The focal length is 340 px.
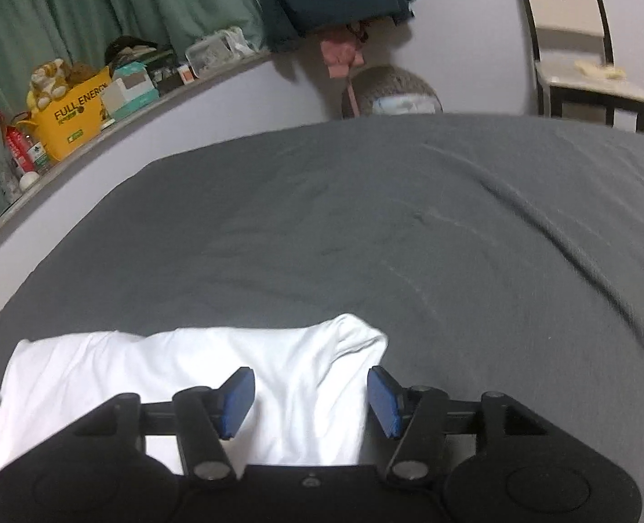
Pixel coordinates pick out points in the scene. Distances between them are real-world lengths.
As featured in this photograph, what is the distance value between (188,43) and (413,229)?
4.710 feet

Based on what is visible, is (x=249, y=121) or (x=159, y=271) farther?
(x=249, y=121)

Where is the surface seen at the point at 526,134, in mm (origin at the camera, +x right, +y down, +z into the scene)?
(238, -155, 327)

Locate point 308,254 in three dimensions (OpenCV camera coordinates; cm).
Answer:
(-1.0, -0.5, 26.3)

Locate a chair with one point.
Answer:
[575, 74]

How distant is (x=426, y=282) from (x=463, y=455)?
0.376 ft

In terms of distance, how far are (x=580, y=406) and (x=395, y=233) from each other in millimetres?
175

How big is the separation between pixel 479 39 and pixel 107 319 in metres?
1.649

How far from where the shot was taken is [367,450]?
0.445ft

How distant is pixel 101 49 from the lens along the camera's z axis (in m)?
1.105

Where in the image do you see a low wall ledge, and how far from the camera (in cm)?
(103,136), 67.9 cm

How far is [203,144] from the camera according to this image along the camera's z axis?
0.985m

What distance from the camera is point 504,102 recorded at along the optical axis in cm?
130.5

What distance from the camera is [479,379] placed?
0.478 feet

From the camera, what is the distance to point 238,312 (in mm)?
235

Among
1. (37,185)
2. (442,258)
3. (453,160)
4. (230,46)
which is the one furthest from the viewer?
(230,46)

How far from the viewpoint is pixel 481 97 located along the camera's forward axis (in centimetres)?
134.4

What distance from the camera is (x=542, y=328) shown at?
0.154 meters

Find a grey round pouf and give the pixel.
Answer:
(392, 93)

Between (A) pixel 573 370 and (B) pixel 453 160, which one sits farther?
(B) pixel 453 160
